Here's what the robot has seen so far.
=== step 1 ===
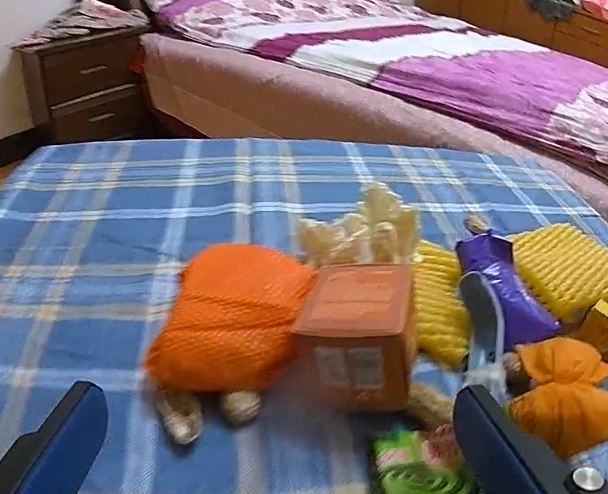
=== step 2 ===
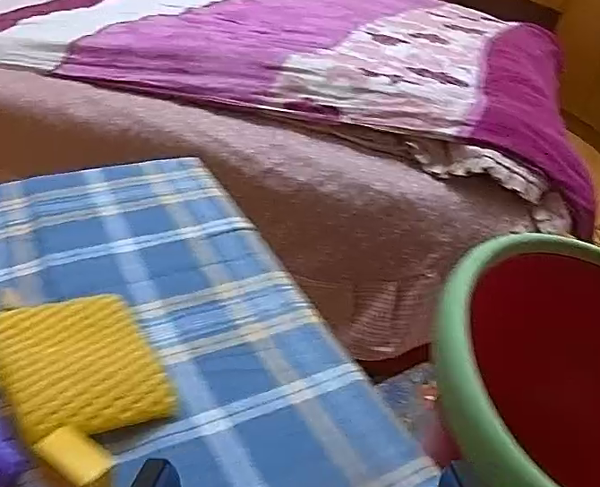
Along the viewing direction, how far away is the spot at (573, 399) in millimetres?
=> 423 mm.
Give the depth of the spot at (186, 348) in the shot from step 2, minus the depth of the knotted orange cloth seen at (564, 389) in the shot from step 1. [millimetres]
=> 115 mm.
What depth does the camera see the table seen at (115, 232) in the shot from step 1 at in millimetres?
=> 289 mm.
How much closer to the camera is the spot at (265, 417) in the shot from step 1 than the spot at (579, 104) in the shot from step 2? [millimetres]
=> 2357 mm.
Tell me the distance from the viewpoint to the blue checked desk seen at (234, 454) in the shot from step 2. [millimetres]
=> 231 mm.
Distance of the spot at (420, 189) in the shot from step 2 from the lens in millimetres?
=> 698 mm.
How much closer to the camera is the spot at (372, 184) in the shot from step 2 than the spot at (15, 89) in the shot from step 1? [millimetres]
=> 772 mm.
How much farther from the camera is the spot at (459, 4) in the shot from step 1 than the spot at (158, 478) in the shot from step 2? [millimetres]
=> 2752 mm.
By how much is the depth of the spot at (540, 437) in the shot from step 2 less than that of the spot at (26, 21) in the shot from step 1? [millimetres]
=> 925 mm.
